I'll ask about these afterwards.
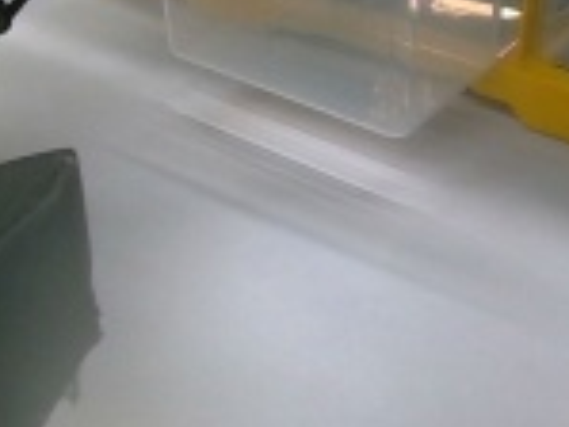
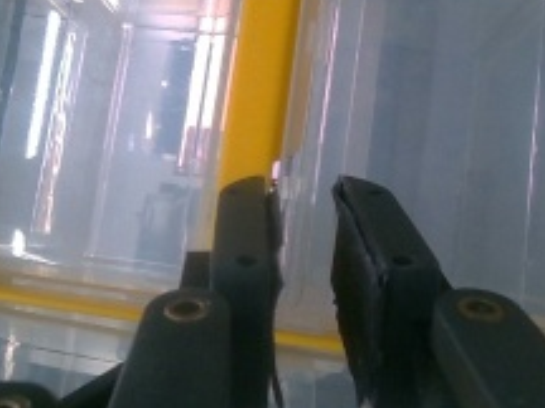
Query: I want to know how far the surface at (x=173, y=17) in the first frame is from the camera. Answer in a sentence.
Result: The distance from the camera to the surface at (x=173, y=17) in the first frame is 0.322 m.
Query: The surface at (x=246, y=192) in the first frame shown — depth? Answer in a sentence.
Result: Relative to the camera, the surface at (x=246, y=192) in the first frame shown sits at a depth of 0.301 m.
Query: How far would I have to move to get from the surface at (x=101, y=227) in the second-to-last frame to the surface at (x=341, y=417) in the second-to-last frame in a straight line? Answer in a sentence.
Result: Measured point to point, the surface at (x=101, y=227) in the second-to-last frame and the surface at (x=341, y=417) in the second-to-last frame are 0.112 m apart.
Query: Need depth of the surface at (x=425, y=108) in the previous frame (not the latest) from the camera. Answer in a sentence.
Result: The scene depth at the surface at (x=425, y=108) in the previous frame (not the latest) is 0.287 m.
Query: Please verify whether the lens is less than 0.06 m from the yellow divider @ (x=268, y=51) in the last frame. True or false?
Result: false
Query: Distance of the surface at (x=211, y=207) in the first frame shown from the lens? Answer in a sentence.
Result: The camera's distance to the surface at (x=211, y=207) in the first frame shown comes out to 0.295 m.
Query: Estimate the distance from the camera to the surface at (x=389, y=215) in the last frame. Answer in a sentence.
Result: The surface at (x=389, y=215) in the last frame has a depth from the camera of 0.088 m.
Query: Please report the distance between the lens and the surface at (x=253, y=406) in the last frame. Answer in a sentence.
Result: From where the picture was taken, the surface at (x=253, y=406) in the last frame is about 0.080 m away.
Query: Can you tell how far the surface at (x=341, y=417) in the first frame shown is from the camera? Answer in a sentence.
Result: The picture puts the surface at (x=341, y=417) in the first frame shown at a depth of 0.220 m.
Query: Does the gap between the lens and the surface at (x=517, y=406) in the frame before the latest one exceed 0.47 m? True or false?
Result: false
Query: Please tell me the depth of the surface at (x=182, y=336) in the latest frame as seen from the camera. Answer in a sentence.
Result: The surface at (x=182, y=336) in the latest frame has a depth from the camera of 0.064 m.
